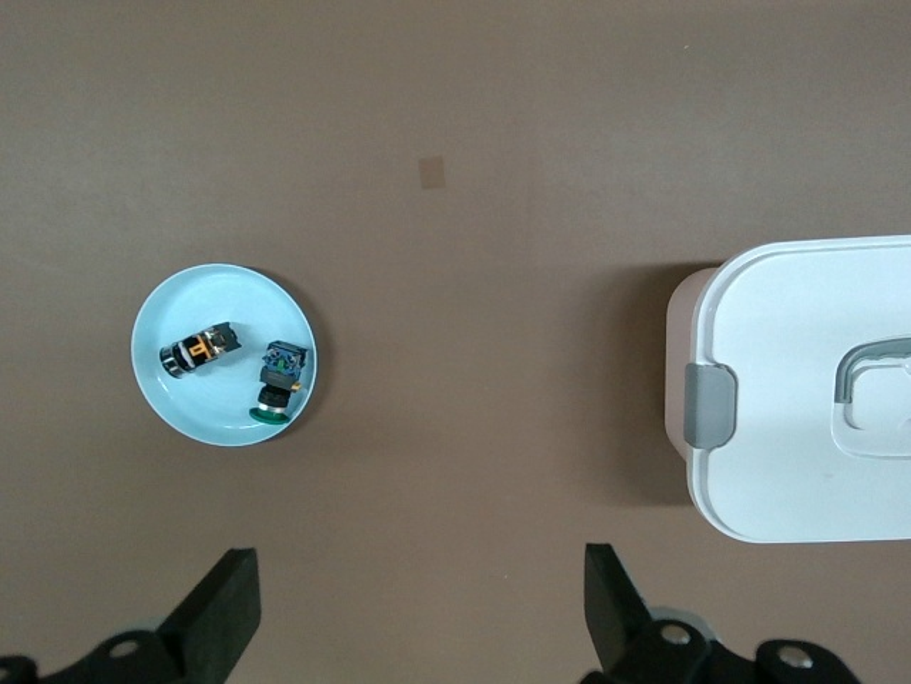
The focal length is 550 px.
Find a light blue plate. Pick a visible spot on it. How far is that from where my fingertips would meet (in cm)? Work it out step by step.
Where the fingertips would meet: pixel (425, 557), depth ≈ 16.4 cm
Light blue plate: pixel (204, 405), depth ≈ 57.0 cm
Ahead = object depth - fingertip depth = 57.0 - 16.4 = 40.6 cm
Right of the fingertips ≈ -25.5 cm
Down from the fingertips ≈ -0.3 cm
Total distance = sqrt(ahead^2 + right^2 + down^2) = sqrt(40.6^2 + (-25.5)^2 + (-0.3)^2) = 47.9 cm
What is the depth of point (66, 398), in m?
0.573
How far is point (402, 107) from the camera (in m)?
0.523
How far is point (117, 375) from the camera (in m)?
0.569
